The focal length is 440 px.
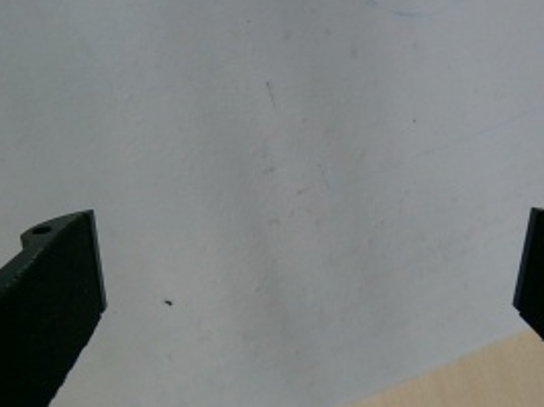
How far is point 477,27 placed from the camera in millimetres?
247

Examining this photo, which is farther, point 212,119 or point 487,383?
point 487,383

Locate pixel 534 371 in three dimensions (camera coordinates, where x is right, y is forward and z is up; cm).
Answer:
(16.8, 28.7, -10.8)

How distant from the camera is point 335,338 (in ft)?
0.813

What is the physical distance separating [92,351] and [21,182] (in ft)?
0.305

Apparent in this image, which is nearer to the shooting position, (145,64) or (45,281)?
(45,281)

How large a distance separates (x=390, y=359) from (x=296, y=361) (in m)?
0.055

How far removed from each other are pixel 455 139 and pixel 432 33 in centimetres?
5.9

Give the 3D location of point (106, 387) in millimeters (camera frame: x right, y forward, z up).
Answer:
(-86, 229, -96)

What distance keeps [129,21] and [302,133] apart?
0.340ft

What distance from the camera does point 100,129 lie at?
0.219 meters

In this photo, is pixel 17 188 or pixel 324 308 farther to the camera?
pixel 324 308

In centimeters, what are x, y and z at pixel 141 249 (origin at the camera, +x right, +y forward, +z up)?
(-6.7, 22.7, -2.4)

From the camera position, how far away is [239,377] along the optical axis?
0.240 m

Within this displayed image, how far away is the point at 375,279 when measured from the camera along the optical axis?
0.249 meters

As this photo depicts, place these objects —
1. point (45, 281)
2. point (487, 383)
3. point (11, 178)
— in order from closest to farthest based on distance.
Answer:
point (45, 281), point (11, 178), point (487, 383)

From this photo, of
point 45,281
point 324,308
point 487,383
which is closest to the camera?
point 45,281

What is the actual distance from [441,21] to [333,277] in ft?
0.501

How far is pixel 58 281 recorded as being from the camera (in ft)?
0.257

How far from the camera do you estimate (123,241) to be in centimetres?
22.5

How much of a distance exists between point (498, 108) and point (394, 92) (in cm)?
6.3

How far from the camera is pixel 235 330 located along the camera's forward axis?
23.8 centimetres

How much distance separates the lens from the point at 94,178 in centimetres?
22.0
